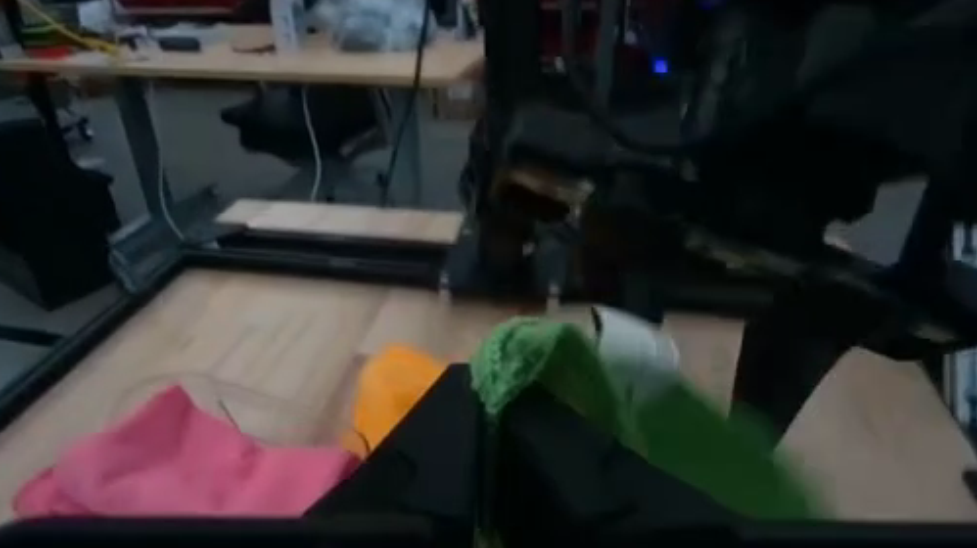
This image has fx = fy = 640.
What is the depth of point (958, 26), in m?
0.164
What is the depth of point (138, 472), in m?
0.314
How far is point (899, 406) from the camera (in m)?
0.490
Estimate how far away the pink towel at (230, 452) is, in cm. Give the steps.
True size ≈ 14.1 cm
Edges: (65, 452), (349, 452)
Size in pixels = 349 - 65 = 284 px
Depth = focal length * true size / size in pixels = 640 * 14.1 / 284 = 31.8 cm
